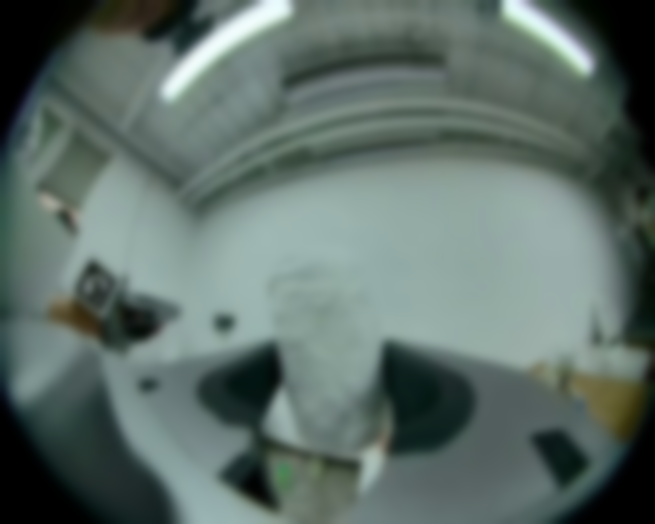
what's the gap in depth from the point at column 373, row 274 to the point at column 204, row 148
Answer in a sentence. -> Compared with the point at column 373, row 274, the point at column 204, row 148 is farther from the lens by 0.36 metres.
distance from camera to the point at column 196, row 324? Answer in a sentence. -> The distance between the camera and the point at column 196, row 324 comes out to 1.45 metres.
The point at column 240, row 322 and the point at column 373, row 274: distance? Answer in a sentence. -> The distance separating the point at column 240, row 322 and the point at column 373, row 274 is roughly 1.23 metres.
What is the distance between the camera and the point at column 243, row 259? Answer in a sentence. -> In camera coordinates, the point at column 243, row 259 has a depth of 1.44 metres.
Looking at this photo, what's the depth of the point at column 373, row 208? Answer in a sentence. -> Measured from the camera, the point at column 373, row 208 is 1.16 metres away.
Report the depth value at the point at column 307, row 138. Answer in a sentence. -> The z-distance from the camera to the point at column 307, row 138 is 1.13 metres.
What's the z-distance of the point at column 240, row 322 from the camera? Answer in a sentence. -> The z-distance from the camera to the point at column 240, row 322 is 1.24 metres.
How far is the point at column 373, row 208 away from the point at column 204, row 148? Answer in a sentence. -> The estimated distance from the point at column 204, row 148 to the point at column 373, row 208 is 2.17 metres.
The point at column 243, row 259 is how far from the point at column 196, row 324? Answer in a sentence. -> distance from the point at column 196, row 324 to the point at column 243, row 259 is roughly 1.09 metres
